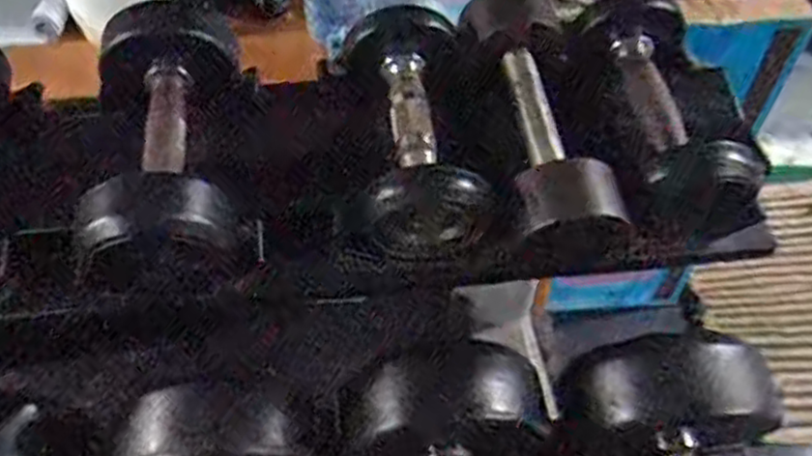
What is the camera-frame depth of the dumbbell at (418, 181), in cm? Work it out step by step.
Edges: (383, 8), (441, 259)
Real size across the view ≈ 21.6 cm
Apparent size = √((441 − 383)² + (259 − 8)²) = 258 px
Focal length ≈ 730 px
Distance from the camera = focal length × real size / apparent size = 730 × 21.6 / 258 = 61.1 cm
